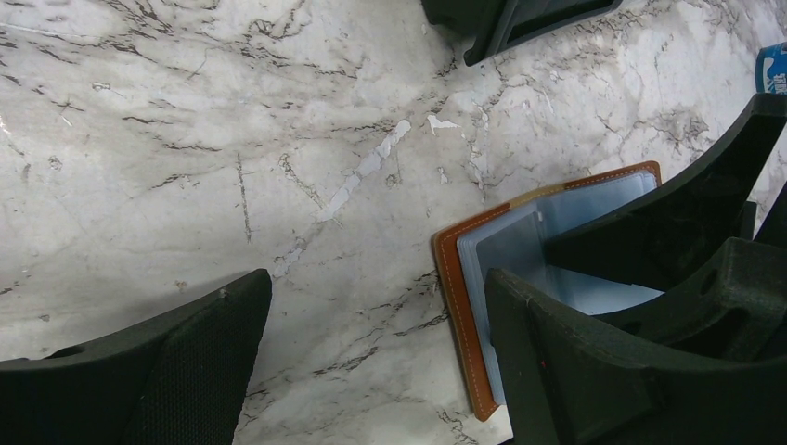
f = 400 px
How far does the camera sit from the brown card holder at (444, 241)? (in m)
0.196 m.
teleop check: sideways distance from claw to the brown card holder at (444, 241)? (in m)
Right 0.030 m.
